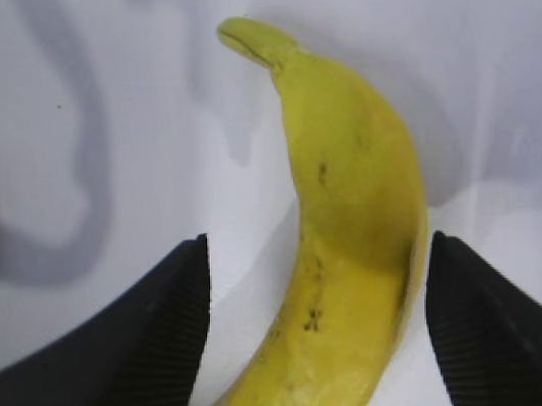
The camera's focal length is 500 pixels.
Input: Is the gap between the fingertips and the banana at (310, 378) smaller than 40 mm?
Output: yes
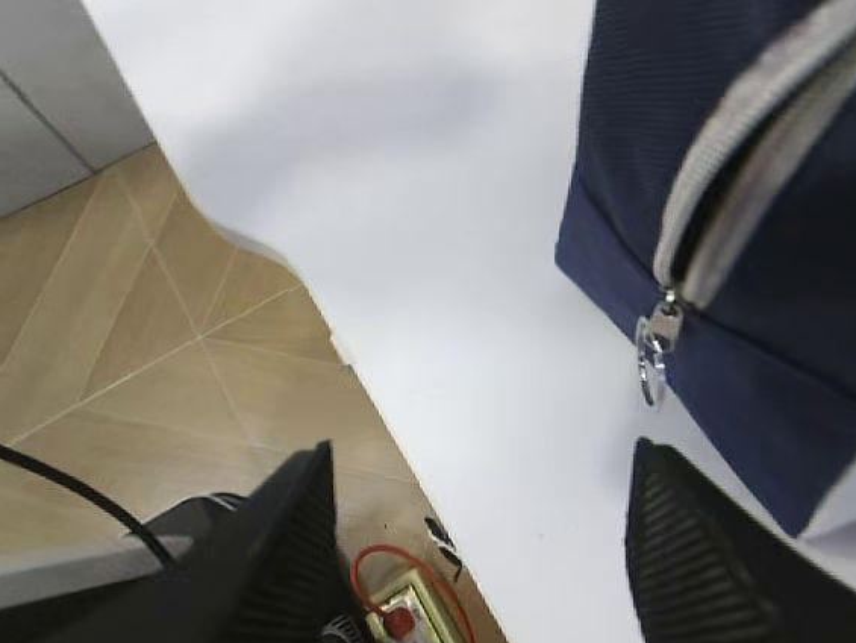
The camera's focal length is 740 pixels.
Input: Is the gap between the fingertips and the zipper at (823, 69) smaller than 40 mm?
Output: no
